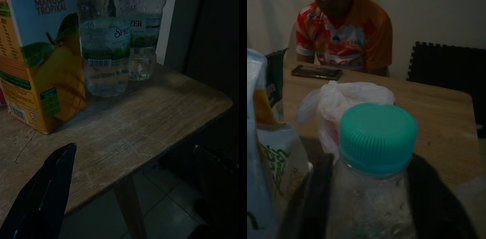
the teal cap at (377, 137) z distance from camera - 6.7 centimeters
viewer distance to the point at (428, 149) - 42.2 centimeters
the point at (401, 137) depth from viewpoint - 6.9 centimeters
